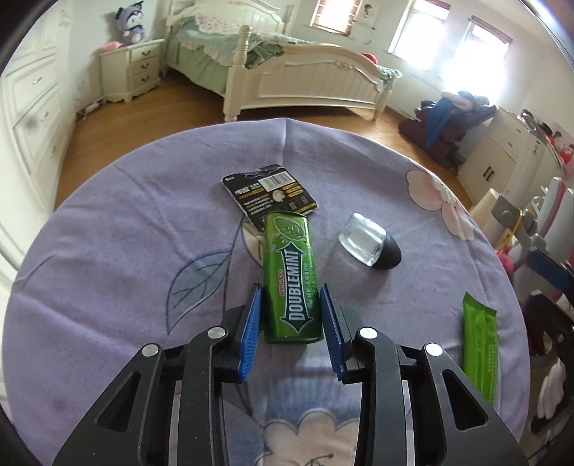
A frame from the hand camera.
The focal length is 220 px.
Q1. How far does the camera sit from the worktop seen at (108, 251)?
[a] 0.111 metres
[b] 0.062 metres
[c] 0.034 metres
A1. a

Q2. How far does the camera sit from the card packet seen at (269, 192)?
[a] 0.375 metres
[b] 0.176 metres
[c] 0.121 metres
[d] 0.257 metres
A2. b

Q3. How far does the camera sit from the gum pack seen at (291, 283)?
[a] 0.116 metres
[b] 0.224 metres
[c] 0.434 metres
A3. a

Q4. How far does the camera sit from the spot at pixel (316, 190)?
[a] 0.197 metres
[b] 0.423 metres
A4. a

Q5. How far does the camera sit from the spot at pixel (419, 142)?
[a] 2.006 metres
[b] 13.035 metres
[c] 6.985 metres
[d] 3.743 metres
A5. a

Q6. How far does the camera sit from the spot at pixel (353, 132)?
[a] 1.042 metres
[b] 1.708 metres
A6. b

